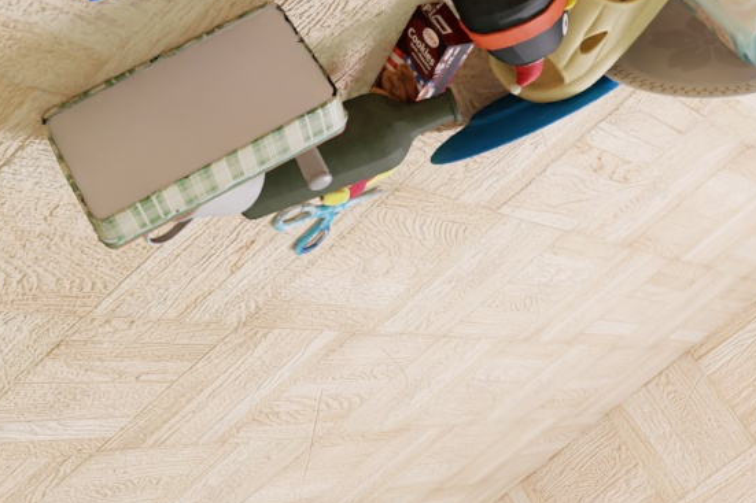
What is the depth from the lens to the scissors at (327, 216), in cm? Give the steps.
Edges: (295, 254), (376, 187)
Real span across the view ≈ 10.9 cm
Apparent span = √((376 - 295)² + (254 - 187)²) = 105 px
Focal length ≈ 1260 px
Distance = focal length × real span / apparent span = 1260 × 10.9 / 105 = 130.8 cm
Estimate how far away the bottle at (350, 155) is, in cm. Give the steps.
Edges: (263, 182), (457, 107)
Real span across the view ≈ 18.1 cm
Apparent span = √((457 - 263)² + (182 - 107)²) = 208 px
Distance = focal length × real span / apparent span = 1260 × 18.1 / 208 = 109.6 cm
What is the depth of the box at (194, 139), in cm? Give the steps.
Edges: (69, 183), (319, 62)
Real span across the view ≈ 20.8 cm
Apparent span = √((319 - 69)² + (183 - 62)²) = 278 px
Distance = focal length × real span / apparent span = 1260 × 20.8 / 278 = 94.3 cm
